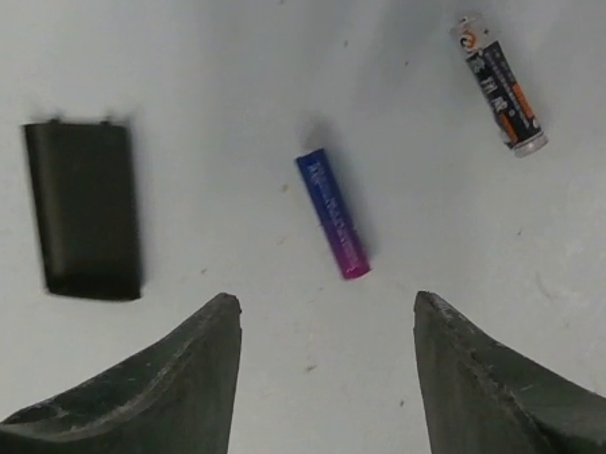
How far away from the viewer does the point at (348, 341) sit? (Unit: millimetres) Around 202 mm.
Who is nearer to the camera, the point at (412, 425) or the point at (510, 160)? The point at (510, 160).
Quick one: depth of the point at (308, 146)? (Unit: millimetres) Around 187 mm.
What depth does the camera see the point at (373, 135) at? (Unit: millimetres) Around 181 mm.
Please report the distance between the lens and the point at (78, 81). (Unit: millimetres) Around 201 mm.
Distance, the point at (412, 425) to the point at (308, 146)? (Unit: millimetres) Around 105 mm.
How far would I have to move to get from the point at (112, 30) to the point at (510, 160) in a straight line? (Unit: millimetres) Around 134 mm.
Compute the depth of the point at (112, 30) in camera coordinates. (Unit: millimetres) Around 193 mm.
